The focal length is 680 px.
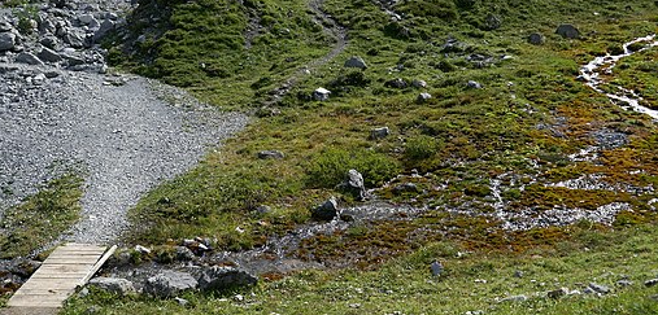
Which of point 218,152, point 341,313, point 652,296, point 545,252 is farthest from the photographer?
point 218,152

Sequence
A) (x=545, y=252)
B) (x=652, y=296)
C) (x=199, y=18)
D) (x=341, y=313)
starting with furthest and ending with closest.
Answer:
(x=199, y=18)
(x=545, y=252)
(x=341, y=313)
(x=652, y=296)

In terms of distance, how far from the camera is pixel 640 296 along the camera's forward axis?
60.6 ft

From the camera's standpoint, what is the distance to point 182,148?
50.5m

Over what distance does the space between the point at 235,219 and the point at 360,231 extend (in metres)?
7.40

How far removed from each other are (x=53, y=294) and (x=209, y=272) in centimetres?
709

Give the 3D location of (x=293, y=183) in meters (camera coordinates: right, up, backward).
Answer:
(-2.28, -1.68, -44.28)

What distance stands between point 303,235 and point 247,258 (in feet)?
12.5

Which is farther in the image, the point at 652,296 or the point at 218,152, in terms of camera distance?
the point at 218,152

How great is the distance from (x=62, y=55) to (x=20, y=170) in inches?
1151

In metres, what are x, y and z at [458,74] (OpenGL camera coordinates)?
(12.48, 8.00, -65.81)

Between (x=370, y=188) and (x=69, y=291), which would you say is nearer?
(x=69, y=291)

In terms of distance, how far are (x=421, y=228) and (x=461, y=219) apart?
99.4 inches

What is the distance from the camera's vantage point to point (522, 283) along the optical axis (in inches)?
1137

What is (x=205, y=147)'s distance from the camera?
51043 millimetres

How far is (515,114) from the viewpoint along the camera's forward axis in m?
54.4

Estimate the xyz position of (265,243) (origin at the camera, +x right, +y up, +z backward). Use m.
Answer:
(-3.48, -4.69, -37.41)

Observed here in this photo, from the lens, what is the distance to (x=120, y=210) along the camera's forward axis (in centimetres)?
4104

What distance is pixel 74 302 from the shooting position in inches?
1186

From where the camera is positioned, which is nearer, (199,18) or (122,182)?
(122,182)

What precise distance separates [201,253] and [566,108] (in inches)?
1362

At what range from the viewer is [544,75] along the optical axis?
212 ft

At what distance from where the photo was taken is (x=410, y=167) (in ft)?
153
